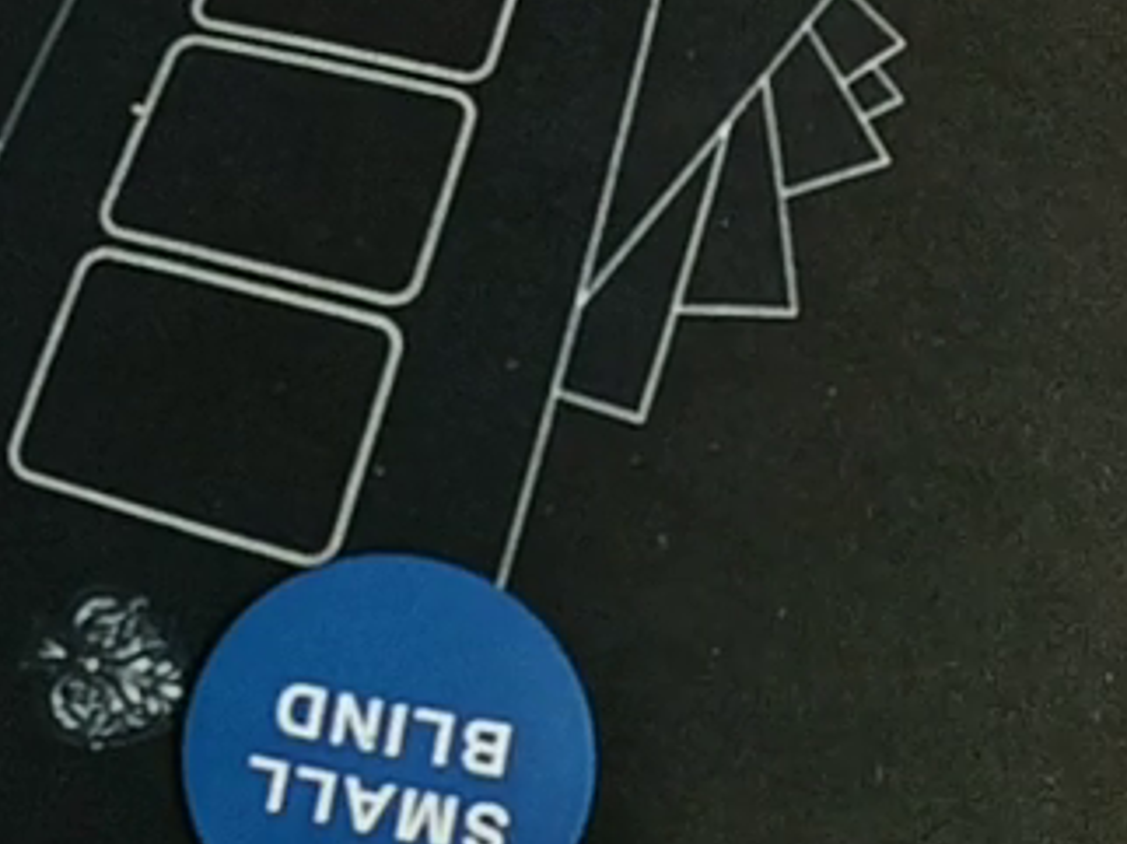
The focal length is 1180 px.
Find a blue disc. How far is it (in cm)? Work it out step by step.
Position in the image: (390, 737)
Edge pixels: (199, 824), (584, 696)
Size in the image = √((584 - 199)² + (824 - 696)²) = 406 px
Physical size ≈ 4.9 cm
Distance from the camera = focal length × physical size / size in the image = 1180 × 4.9 / 406 = 14.2 cm
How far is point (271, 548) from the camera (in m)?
0.145
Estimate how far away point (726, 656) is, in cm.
13.9
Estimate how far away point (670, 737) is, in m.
0.137
